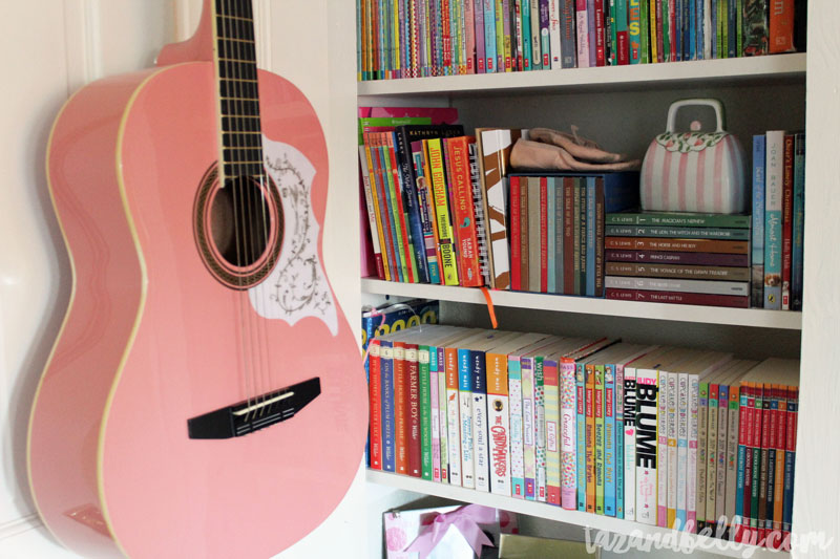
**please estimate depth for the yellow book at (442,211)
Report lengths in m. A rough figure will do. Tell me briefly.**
1.7 m.

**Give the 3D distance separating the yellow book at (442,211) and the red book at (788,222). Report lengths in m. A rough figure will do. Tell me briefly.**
Estimated: 0.5 m.

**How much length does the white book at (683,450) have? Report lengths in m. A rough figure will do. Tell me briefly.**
0.2 m end to end.

